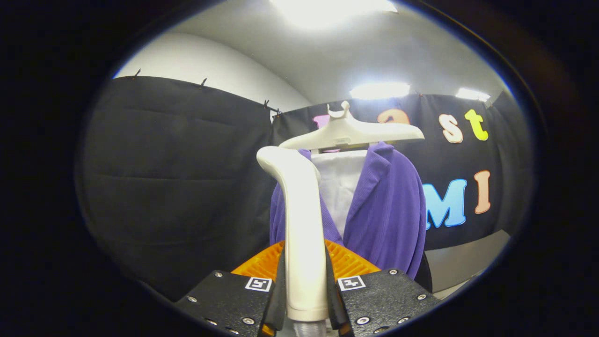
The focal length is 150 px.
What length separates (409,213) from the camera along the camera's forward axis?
0.235 meters

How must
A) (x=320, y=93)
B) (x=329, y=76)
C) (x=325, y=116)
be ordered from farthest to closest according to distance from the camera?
1. (x=320, y=93)
2. (x=329, y=76)
3. (x=325, y=116)

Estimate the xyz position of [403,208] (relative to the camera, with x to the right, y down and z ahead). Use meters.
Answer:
(0.189, 0.075, 0.242)

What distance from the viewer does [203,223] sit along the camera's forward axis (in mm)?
614

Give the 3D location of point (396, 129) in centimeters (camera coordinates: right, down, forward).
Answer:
(20.9, -11.8, 29.1)

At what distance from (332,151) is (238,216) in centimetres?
72.3

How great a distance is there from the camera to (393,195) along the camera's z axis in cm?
25.2

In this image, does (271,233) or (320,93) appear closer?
(271,233)

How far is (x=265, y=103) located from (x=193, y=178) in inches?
36.08

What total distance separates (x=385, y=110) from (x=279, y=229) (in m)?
1.000

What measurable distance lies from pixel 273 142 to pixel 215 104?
532 mm

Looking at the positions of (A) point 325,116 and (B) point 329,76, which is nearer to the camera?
(A) point 325,116

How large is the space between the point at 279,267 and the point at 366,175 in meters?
0.238

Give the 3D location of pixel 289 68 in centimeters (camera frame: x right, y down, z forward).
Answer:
(-24.2, -198.1, 190.3)

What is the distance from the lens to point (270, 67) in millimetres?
1839

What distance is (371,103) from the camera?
2.906 ft

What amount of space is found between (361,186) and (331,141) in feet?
0.483

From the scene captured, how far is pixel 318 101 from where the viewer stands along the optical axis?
308.7cm

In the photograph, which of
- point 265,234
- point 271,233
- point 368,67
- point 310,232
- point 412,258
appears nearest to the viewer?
point 310,232

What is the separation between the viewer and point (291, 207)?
0.126 metres

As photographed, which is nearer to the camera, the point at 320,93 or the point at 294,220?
the point at 294,220

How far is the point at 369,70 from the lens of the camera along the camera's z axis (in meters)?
1.818

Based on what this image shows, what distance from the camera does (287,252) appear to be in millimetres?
102
